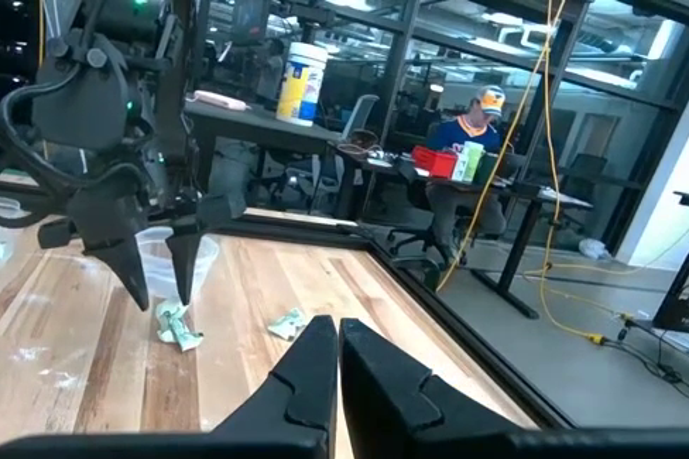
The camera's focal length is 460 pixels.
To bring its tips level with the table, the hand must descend 7.6 inches.
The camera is 9.7 inches above the table.
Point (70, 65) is 8.9 inches above the table.
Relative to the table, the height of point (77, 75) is 8.7 inches.
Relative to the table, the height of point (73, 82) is 8.5 inches.
